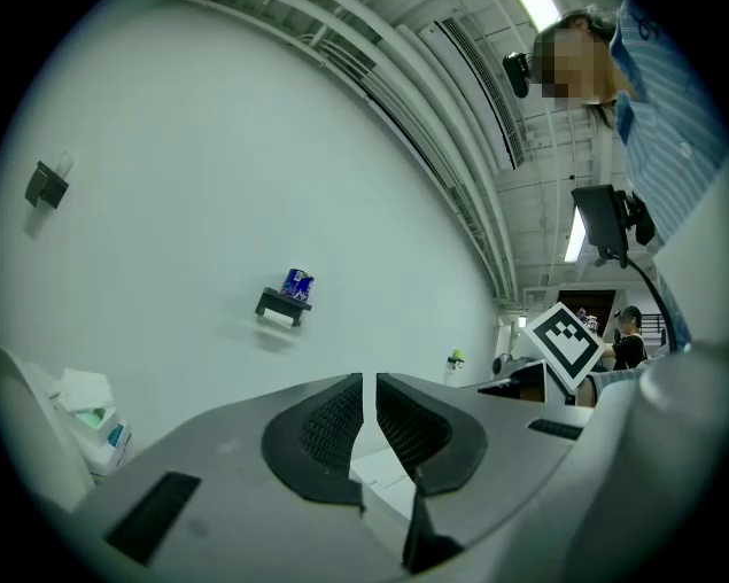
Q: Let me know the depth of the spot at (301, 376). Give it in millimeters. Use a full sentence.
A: The spot at (301, 376) is at a depth of 668 millimeters.
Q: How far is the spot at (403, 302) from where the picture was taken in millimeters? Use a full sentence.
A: From the look of it, the spot at (403, 302) is 1106 millimeters from the camera.
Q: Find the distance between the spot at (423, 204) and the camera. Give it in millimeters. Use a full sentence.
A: Measured from the camera, the spot at (423, 204) is 1320 millimeters away.
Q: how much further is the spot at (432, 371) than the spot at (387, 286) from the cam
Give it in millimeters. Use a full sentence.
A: Behind the spot at (387, 286), at a greater camera distance, sits the spot at (432, 371), by 369 millimeters.
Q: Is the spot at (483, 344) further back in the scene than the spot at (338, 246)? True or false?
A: true
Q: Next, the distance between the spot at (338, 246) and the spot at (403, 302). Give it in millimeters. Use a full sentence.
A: distance from the spot at (338, 246) to the spot at (403, 302) is roughly 566 millimeters
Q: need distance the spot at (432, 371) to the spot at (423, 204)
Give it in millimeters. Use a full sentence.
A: Measured in 3D, the distance from the spot at (432, 371) to the spot at (423, 204) is 1433 millimeters.
